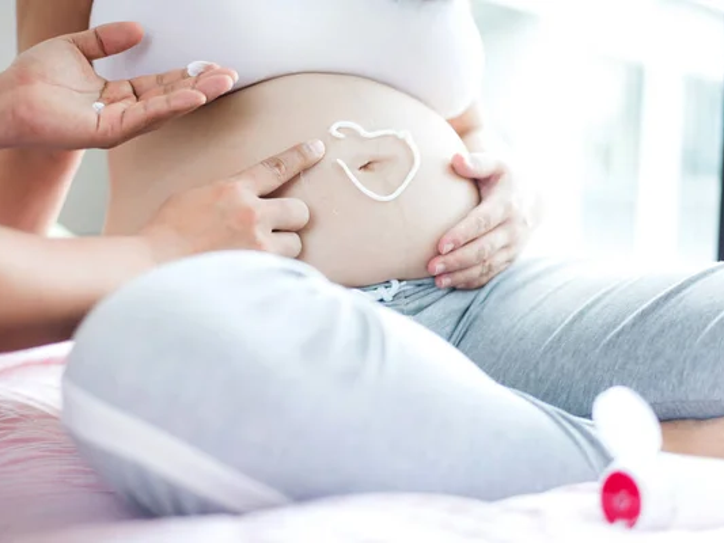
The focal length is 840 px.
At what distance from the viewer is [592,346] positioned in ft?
2.44

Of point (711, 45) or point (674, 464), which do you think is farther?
point (711, 45)

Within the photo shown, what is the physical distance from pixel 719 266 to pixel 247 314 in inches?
18.9

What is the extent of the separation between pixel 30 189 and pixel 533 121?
3.37 metres

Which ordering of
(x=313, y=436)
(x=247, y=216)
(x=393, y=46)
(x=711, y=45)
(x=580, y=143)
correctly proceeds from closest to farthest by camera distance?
(x=313, y=436)
(x=247, y=216)
(x=393, y=46)
(x=580, y=143)
(x=711, y=45)

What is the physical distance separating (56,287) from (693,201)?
675 centimetres

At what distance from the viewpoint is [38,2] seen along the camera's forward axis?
3.67ft

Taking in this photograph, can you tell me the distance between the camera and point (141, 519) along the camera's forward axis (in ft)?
1.59

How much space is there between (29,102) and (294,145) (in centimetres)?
25

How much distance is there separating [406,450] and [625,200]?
5.96 metres

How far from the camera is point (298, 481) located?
0.46 m

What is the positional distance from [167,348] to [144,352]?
0.04 ft

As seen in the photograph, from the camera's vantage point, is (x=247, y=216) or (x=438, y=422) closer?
(x=438, y=422)

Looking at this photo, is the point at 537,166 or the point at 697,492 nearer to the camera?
the point at 697,492

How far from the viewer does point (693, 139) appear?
241 inches

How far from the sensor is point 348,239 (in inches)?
32.9

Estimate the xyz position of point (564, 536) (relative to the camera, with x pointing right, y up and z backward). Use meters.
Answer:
(0.11, -0.15, -0.46)

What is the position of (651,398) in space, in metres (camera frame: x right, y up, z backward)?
(0.24, -0.10, -0.69)

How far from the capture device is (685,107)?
6283 millimetres

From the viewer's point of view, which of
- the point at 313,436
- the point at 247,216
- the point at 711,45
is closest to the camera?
the point at 313,436

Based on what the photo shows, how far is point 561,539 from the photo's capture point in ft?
1.49

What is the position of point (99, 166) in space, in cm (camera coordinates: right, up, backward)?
(-73, 29, -234)

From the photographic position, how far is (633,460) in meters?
0.51
